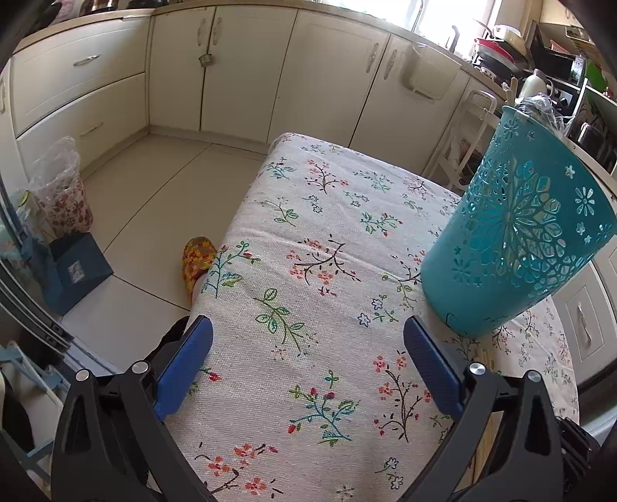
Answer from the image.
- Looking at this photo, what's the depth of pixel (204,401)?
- ~9.1 cm
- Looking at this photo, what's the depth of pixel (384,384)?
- ~12.2 cm
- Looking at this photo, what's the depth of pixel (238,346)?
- ~11.7 cm
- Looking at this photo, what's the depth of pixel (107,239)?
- ~58.0 cm
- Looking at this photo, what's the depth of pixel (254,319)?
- ~13.0 cm
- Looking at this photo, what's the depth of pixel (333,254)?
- ~18.1 cm
